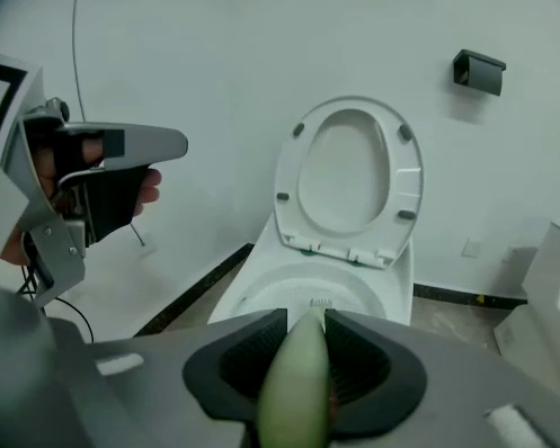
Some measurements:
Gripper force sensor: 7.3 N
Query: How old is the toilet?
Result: The photo can't show how old the toilet is.
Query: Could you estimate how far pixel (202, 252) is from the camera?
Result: Depth: 87.2 cm.
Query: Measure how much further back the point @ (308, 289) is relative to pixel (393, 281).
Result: The point @ (308, 289) sits 11.9 cm further back.
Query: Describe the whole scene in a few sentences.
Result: A white toilet with its lid and seat raised stands in a room with pale walls and a dark baseboard. In the foreground, a dark gripper is around a long, pale green object, and on the left a hand holds another gripper-like device. A dark holder is fixed to the wall at the upper right, and part of a white object shows at the right edge.
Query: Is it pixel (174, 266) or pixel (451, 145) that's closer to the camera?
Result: Pixel (451, 145) is the nearer one.
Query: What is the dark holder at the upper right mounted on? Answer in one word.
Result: Wall
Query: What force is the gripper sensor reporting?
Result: 7.3 N
